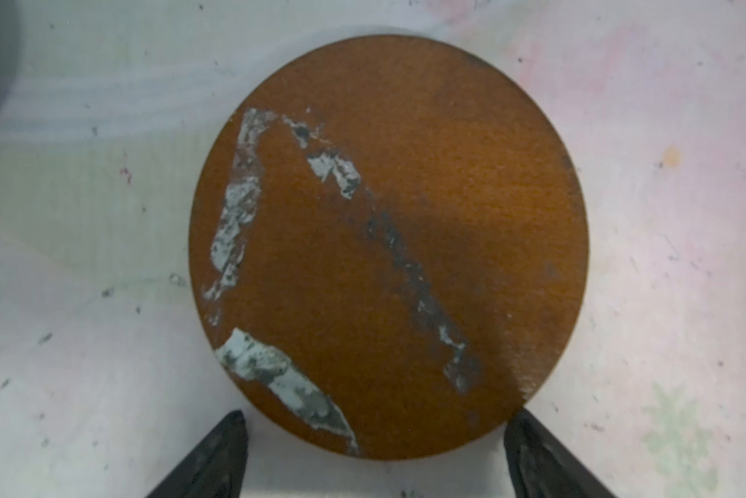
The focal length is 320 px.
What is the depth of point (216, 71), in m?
0.099
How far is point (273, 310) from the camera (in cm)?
8.9
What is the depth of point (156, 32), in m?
0.098
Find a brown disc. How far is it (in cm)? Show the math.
Position in the image: (388, 238)
Edge pixels: (193, 206), (584, 287)
Size in the image = √((584 − 193)² + (287 − 206)²) = 399 px
Actual size ≈ 11.1 cm
Depth = focal length × actual size / size in the image = 320 × 11.1 / 399 = 8.9 cm
